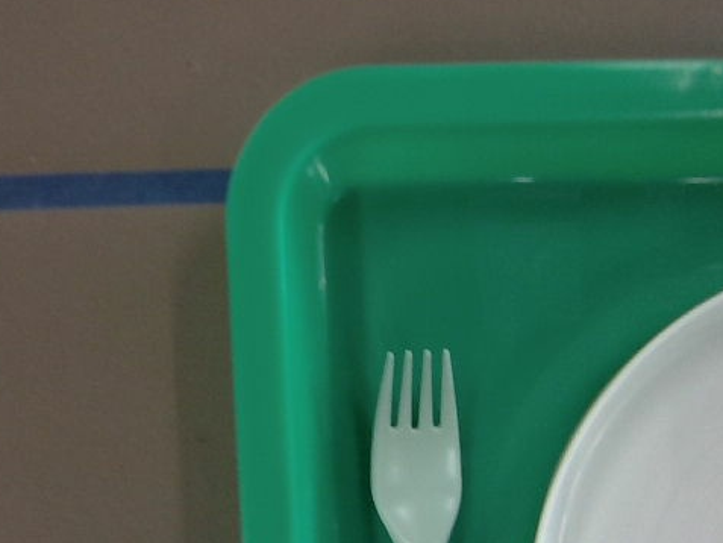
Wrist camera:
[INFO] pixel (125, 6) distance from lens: 20.3 centimeters
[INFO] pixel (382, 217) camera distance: 20.3 centimeters
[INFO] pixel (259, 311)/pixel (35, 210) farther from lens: pixel (35, 210)
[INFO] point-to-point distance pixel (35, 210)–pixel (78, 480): 8.0 centimeters
